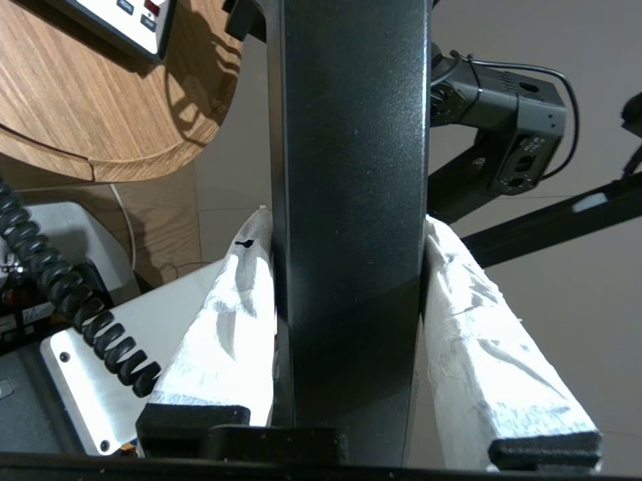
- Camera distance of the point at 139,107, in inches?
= 14.2
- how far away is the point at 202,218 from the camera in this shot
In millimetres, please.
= 1321
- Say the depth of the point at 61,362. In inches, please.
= 15.3
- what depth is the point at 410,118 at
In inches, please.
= 4.6
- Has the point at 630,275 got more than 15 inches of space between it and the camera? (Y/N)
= Y.
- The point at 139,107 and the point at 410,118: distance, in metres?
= 0.311
